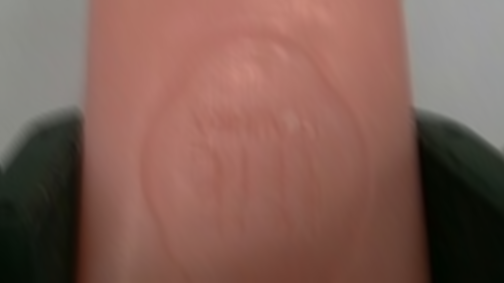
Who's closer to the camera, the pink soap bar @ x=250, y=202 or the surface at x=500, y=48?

the pink soap bar @ x=250, y=202

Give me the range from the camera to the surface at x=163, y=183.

approx. 7.9 centimetres

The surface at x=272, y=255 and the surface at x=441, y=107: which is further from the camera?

the surface at x=441, y=107

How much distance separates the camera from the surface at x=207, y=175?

approx. 7.9 centimetres

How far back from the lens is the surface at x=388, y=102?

approx. 8.7 centimetres

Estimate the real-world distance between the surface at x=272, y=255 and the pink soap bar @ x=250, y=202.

approx. 0.8 centimetres

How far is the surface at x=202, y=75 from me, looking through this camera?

approx. 8.1 centimetres

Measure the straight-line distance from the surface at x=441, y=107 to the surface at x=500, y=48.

approx. 2.1 centimetres

